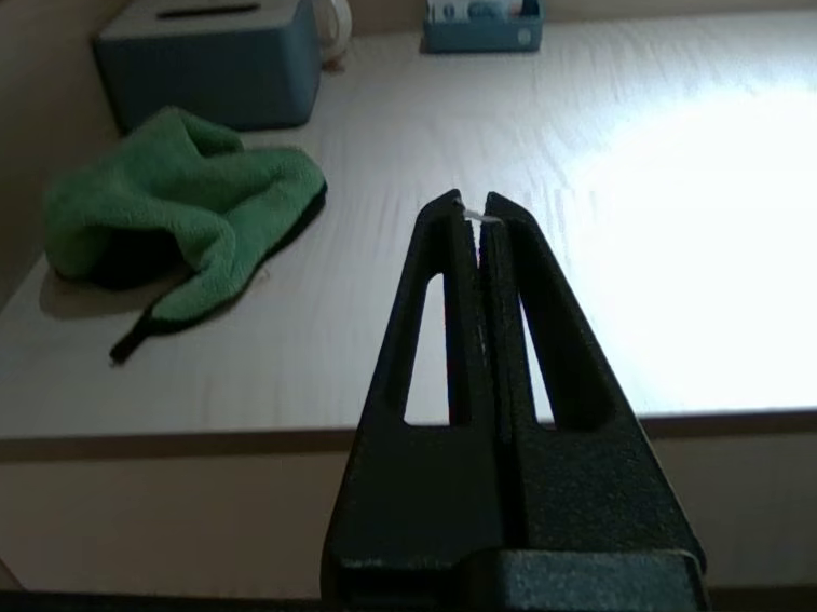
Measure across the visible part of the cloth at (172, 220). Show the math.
Actual size: about 15.7 cm
Edge pixels: (82, 279), (286, 148)
Size in the image = sqrt((286 - 82)^2 + (279 - 148)^2) = 242 px
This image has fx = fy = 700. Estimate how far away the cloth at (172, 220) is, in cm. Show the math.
Distance from the camera = focal length * actual size / size in the image = 700 * 15.7 / 242 = 45.4 cm
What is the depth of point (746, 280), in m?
0.405
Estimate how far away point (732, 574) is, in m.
0.419
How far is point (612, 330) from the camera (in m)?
0.382
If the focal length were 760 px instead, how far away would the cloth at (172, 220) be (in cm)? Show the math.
Distance from the camera = focal length * actual size / size in the image = 760 * 15.7 / 242 = 49.3 cm
